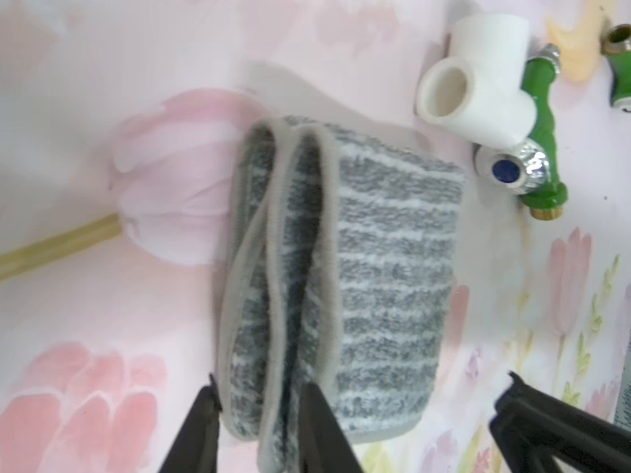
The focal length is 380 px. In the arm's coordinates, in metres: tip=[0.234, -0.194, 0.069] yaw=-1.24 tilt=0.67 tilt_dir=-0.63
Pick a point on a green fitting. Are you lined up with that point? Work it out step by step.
Green fitting: at (622, 43)
Going straight down, the gripper lands at: (175, 316)
Error right in the picture ≈ 0.405 m
Error up in the picture ≈ 0.143 m
Picture right, in the arm's axes = (cos(yaw), sin(yaw)) = (cos(-1.24), sin(-1.24)) = (0.325, -0.946)
Picture up, in the arm's axes = (-sin(yaw), cos(yaw)) = (0.946, 0.325)
Move = error right × picture right + error up × picture up = 0.405 × (0.325, -0.946) + 0.143 × (0.946, 0.325) = (0.267, -0.337) m
Target = tip + move = (0.234, -0.194) + (0.267, -0.337) = (0.501, -0.531) m
Distance to move = √(0.267² + (-0.337)²) = 0.430 m
Lined up (within 0.02 m)? 0.430 ≥ 0.02, so no
